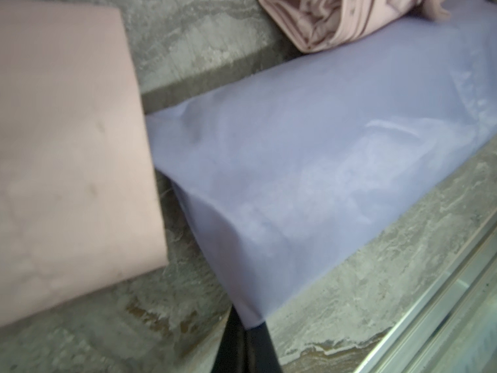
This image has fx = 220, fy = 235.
Do I correct left or right to get aligned with the fabric near (298, 157)? Answer in a sentence.
Aligning the TCP with the fabric near (298, 157) requires a shift to the right.
In this picture, how far from the camera is the fabric near (298, 157)? Measure in cm. Answer in a sentence.
The image puts the fabric near (298, 157) at a depth of 7.2 centimeters.
Using the camera on the wrist, should the hand be nudged up or down to point right at the fabric near (298, 157)? Answer in a sentence.
In this camera frame, the fingers aim at the fabric near (298, 157) once they move up.
